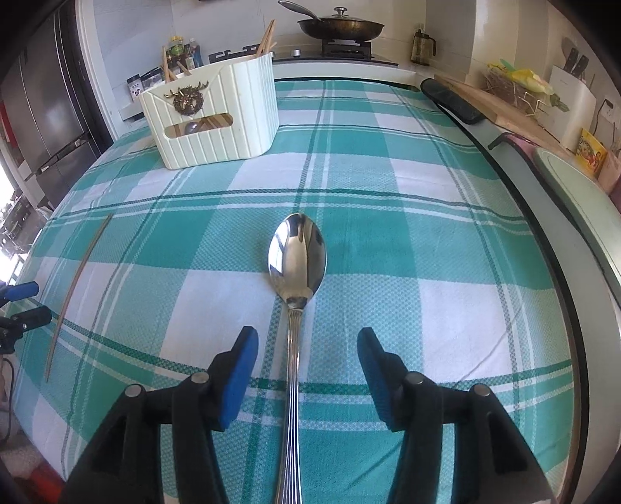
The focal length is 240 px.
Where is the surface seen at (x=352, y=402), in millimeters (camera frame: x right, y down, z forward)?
(27, 77, 120)

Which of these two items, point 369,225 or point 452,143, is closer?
point 369,225

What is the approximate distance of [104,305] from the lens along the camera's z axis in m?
0.161

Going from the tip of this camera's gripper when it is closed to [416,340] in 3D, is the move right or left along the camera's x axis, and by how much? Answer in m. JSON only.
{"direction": "right", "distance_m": 0.070}

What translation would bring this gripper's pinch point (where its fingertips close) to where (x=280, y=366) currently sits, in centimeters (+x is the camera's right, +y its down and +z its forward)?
(-1.7, 2.3, 0.6)

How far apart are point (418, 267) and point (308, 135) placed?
24.0cm

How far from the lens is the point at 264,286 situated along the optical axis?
168 millimetres

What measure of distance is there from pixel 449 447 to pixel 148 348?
0.215 m

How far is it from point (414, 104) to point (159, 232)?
1.779 ft

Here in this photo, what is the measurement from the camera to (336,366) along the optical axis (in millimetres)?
134

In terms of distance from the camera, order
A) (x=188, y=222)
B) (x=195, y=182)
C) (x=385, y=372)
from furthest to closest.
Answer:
(x=195, y=182) > (x=188, y=222) > (x=385, y=372)

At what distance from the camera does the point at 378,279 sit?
0.164 meters

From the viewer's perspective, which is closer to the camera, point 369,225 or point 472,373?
point 472,373

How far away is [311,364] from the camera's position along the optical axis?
0.445 feet

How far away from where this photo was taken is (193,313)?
6.19 inches

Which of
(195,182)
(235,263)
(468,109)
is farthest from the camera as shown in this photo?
(468,109)

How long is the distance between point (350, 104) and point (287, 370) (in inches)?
18.40

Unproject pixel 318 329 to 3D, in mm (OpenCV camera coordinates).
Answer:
(8, 39, 148)

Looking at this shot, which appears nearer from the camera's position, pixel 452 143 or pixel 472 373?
pixel 472 373

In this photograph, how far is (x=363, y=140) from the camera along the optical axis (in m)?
0.283

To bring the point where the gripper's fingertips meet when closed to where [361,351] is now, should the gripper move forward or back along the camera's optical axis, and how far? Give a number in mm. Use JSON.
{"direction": "back", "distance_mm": 21}

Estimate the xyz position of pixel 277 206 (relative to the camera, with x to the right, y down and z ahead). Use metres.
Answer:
(-0.027, -0.058, 0.214)

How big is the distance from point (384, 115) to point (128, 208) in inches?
16.99

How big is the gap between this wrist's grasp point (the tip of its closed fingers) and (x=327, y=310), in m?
0.030

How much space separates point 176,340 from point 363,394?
129 mm

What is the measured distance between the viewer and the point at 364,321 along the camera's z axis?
0.148 meters

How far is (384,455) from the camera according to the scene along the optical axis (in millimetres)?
99
